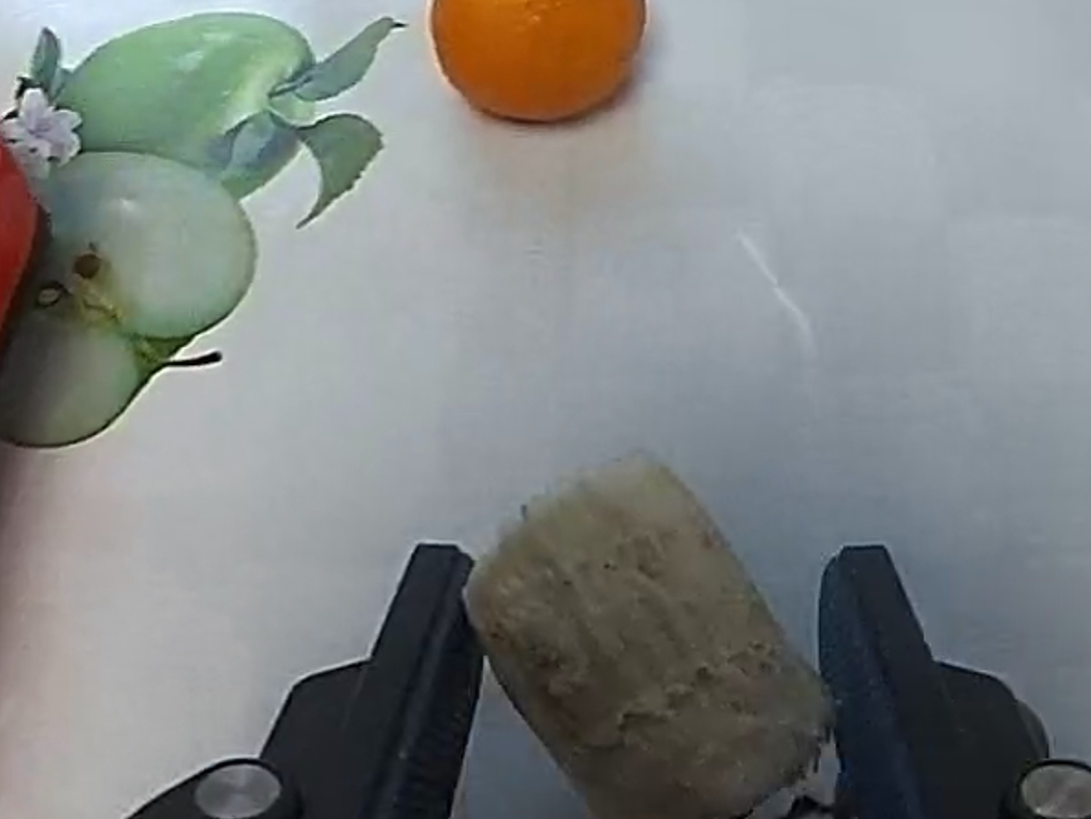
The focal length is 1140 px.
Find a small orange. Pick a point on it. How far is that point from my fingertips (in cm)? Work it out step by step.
Where the fingertips would meet: at (643, 583), depth ≈ 13.1 cm
Small orange: at (535, 15), depth ≈ 17.3 cm
Forward = object depth - fingertip depth = 17.3 - 13.1 = 4.2 cm
Right of the fingertips ≈ -1.7 cm
Down from the fingertips ≈ -7.7 cm
Distance = √(forward² + right² + down²) = √(4.2² + (-1.7)² + (-7.7)²) = 8.9 cm
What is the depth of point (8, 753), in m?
0.127
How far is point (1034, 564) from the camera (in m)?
0.153
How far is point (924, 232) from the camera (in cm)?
18.5
